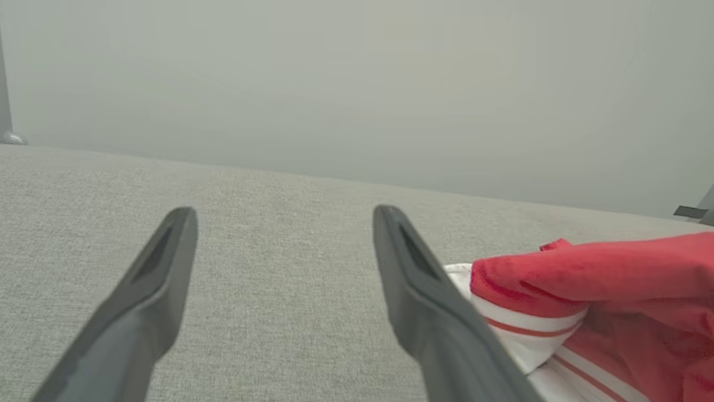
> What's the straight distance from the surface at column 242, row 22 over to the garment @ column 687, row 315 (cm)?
54.7
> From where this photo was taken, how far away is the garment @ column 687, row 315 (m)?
0.222
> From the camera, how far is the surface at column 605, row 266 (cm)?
23.4
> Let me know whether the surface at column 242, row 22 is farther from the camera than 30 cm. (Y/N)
Y
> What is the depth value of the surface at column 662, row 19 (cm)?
69.4
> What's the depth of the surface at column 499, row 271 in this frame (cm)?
27.1
